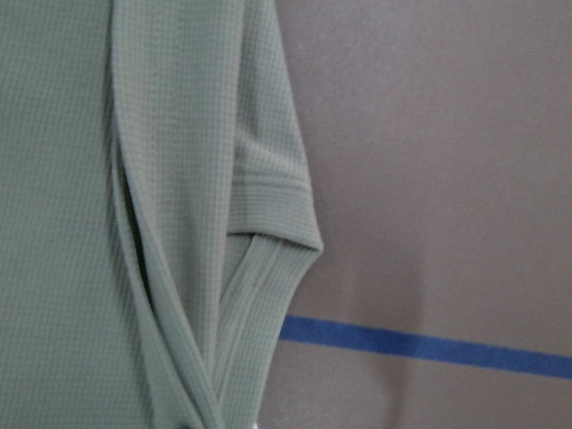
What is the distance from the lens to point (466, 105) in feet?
0.568

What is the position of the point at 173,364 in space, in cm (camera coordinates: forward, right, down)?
(14.0, -3.8, 5.1)

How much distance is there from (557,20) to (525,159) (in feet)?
0.212

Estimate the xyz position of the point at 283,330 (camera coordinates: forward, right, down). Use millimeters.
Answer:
(159, -1, 45)

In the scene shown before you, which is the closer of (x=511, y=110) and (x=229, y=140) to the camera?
(x=229, y=140)

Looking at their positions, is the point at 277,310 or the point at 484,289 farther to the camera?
the point at 484,289

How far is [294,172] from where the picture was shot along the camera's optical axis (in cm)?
15.2

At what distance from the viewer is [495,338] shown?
0.575 feet

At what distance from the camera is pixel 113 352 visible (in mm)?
142

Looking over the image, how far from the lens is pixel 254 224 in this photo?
5.96 inches

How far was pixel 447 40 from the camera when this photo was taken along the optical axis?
0.563 ft

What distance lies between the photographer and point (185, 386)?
0.463 feet

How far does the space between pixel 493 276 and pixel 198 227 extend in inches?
4.90

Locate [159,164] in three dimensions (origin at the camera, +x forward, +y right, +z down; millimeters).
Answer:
(142, -44, -17)

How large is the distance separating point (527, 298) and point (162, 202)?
15.7 centimetres

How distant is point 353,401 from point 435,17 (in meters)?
0.160

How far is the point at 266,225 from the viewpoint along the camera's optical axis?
0.151m

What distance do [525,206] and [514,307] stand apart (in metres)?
0.044

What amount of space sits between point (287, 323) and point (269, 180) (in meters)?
0.055

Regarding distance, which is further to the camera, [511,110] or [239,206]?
[511,110]

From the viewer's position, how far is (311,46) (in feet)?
0.526
